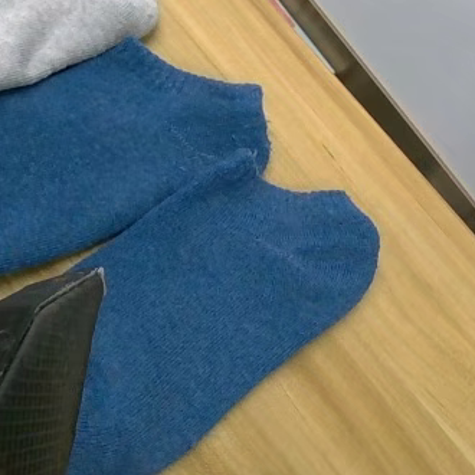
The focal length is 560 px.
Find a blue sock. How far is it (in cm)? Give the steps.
Location: (242, 267)
Endpoints: (120, 236), (251, 387)
Span in pixels = √((251 - 120)² + (387 - 236)²) = 200 px
Physical span ≈ 8.2 cm
Depth = focal length × physical span / span in pixels = 560 × 8.2 / 200 = 23.0 cm
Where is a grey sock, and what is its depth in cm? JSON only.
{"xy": [25, 2], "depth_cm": 27.1}
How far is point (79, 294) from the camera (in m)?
0.088
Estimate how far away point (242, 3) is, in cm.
33.4
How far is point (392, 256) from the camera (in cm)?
28.2
